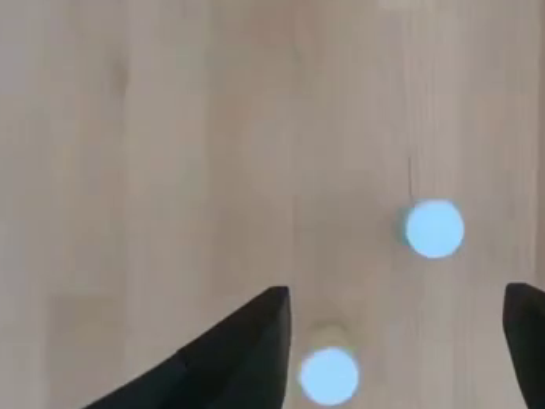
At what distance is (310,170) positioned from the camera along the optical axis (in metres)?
0.289

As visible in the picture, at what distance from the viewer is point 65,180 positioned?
30.8 centimetres

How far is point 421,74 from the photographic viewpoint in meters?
0.281

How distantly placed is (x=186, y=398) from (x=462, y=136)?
0.829ft

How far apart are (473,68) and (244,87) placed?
0.429 ft

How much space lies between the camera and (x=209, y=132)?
297mm

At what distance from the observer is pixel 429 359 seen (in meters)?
0.278

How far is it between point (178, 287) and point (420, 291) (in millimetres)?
138

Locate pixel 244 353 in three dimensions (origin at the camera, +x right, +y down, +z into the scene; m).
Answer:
(-0.004, 0.022, 0.075)

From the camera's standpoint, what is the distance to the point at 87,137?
30.6 centimetres

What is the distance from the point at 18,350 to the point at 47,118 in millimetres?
132

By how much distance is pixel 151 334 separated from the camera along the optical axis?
0.984ft

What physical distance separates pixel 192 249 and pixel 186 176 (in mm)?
41

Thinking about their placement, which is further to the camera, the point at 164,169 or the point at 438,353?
the point at 164,169

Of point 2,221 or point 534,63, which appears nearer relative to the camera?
point 534,63

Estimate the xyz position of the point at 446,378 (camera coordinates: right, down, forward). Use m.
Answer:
(0.100, 0.100, 0.277)

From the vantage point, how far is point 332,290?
0.286 m

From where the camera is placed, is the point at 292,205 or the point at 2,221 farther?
the point at 2,221

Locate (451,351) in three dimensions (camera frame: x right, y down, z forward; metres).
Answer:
(0.102, 0.084, 0.276)

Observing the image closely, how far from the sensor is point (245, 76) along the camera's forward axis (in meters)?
0.295

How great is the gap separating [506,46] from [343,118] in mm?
102
